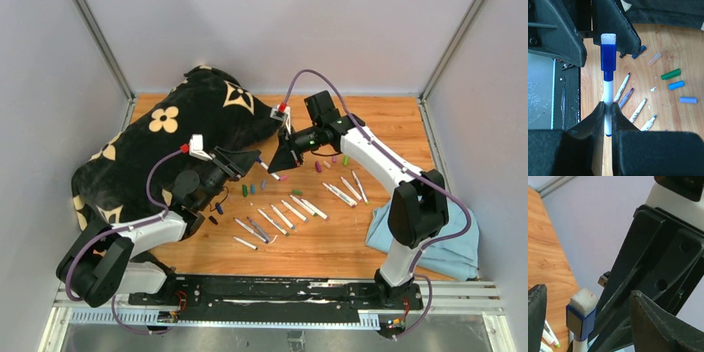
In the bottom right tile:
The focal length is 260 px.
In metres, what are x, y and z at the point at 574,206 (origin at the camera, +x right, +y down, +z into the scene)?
(-0.140, -0.193, 0.868)

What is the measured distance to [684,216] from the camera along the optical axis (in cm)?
20.5

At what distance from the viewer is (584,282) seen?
848mm

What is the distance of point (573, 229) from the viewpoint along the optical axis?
2.841 feet

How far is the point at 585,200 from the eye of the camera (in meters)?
0.861

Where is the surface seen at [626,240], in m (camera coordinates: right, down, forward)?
(0.008, -0.018, 0.204)

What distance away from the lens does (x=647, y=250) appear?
201 mm

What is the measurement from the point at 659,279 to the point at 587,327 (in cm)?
6.9

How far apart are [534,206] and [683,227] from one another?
0.646m

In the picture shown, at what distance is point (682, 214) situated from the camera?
0.205m

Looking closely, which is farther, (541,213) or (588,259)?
(588,259)

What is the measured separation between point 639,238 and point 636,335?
0.294 feet

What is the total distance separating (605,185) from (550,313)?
0.476 metres

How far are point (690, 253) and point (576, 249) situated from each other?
697 millimetres

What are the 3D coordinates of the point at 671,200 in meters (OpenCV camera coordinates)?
(0.042, -0.049, 0.206)

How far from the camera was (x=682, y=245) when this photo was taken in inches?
7.56

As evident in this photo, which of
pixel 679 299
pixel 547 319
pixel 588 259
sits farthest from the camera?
pixel 588 259

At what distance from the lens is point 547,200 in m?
0.894

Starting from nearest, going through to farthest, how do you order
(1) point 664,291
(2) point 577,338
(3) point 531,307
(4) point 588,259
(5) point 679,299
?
(3) point 531,307 → (2) point 577,338 → (1) point 664,291 → (5) point 679,299 → (4) point 588,259

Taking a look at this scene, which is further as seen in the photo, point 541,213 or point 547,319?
point 541,213

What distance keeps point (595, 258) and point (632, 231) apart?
2.120ft

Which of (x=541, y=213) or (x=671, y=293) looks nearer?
(x=671, y=293)

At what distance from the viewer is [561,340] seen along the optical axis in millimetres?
556
